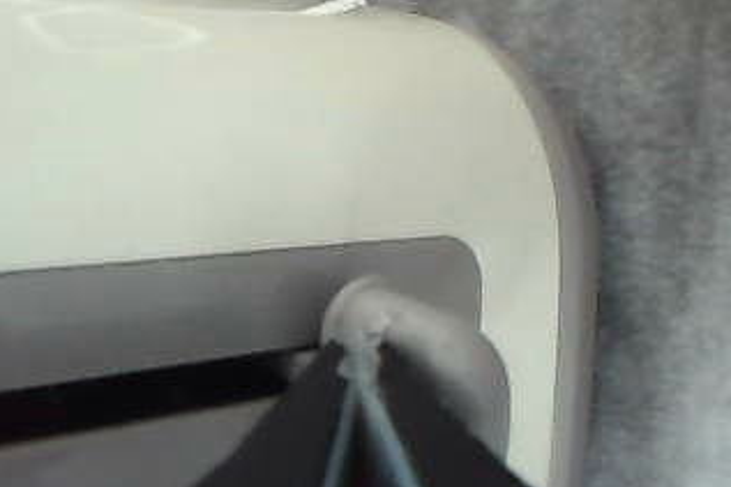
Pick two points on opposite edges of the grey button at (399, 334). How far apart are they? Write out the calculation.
Physical size ≈ 2.9 cm
Edge pixels: (336, 295), (510, 404)
Size in the image = √((510 − 336)² + (404 − 295)²) = 205 px
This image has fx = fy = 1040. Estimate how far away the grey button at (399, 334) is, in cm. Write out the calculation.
Distance = focal length × physical size ÷ size in the image = 1040 × 2.9 ÷ 205 = 14.7 cm
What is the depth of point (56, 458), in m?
0.129
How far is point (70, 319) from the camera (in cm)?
12.9
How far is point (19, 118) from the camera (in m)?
0.132
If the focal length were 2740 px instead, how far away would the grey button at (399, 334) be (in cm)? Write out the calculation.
Distance = focal length × physical size ÷ size in the image = 2740 × 2.9 ÷ 205 = 38.8 cm
